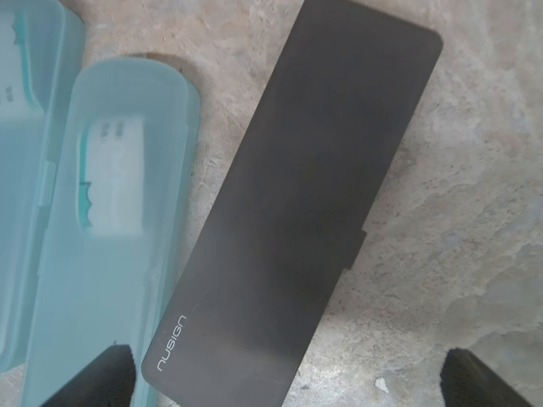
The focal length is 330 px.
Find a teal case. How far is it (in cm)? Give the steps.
Pixel: (134, 113)
Edges: (46, 233), (175, 256)
Span in pixels = √((175 - 46)² + (256 - 233)²) = 131 px
Actual span ≈ 7.8 cm
Depth = focal length · actual span / span in pixels = 330 · 7.8 / 131 = 19.6 cm
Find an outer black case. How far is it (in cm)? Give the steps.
Pixel: (282, 236)
Edges: (221, 187), (358, 249)
Span in pixels = √((358 - 221)² + (249 - 187)²) = 150 px
Actual span ≈ 7.3 cm
Depth = focal length · actual span / span in pixels = 330 · 7.3 / 150 = 16.1 cm
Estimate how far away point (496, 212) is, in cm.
16.1
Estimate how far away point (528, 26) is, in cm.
16.6
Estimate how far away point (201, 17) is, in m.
0.20
